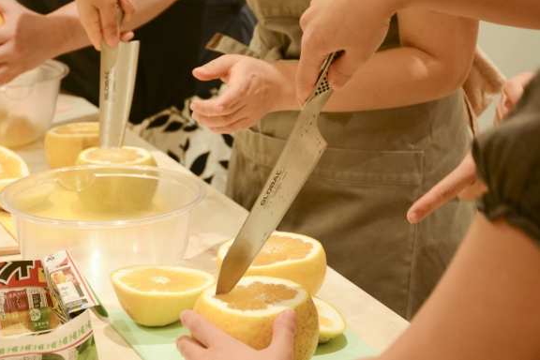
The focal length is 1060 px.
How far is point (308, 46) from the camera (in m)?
0.947
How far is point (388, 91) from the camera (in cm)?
119.2
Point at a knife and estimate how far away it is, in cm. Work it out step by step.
Pixel: (280, 185)
Edges: (220, 293), (342, 52)
Size in the image = √((342 - 220)² + (293 - 52)²) = 270 px
Actual size ≈ 23.7 cm
Depth = focal length · actual size / size in the image = 1060 · 23.7 / 270 = 93.0 cm
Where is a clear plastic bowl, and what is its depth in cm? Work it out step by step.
Pixel: (103, 217)
Edges: (11, 217), (191, 218)
Size in the image = √((191 - 11)² + (218 - 217)²) = 180 px
Actual size ≈ 18.5 cm
Depth = focal length · actual size / size in the image = 1060 · 18.5 / 180 = 108.9 cm
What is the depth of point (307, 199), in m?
1.315
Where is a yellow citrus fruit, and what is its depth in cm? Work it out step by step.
Pixel: (288, 260)
Edges: (218, 249), (325, 265)
Size in the image = √((325 - 218)² + (265 - 249)²) = 108 px
Actual size ≈ 10.2 cm
Depth = focal length · actual size / size in the image = 1060 · 10.2 / 108 = 100.1 cm
